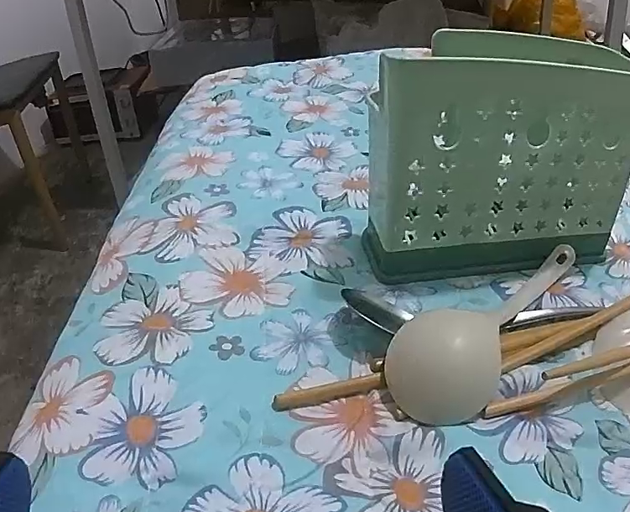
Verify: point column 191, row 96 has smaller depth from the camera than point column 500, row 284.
no
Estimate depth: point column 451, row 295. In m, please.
0.31
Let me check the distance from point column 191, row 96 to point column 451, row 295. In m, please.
0.41
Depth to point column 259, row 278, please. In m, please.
0.32
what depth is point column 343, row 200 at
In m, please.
0.39
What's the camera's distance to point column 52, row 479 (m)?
0.20
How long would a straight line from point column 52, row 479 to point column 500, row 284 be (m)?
0.28
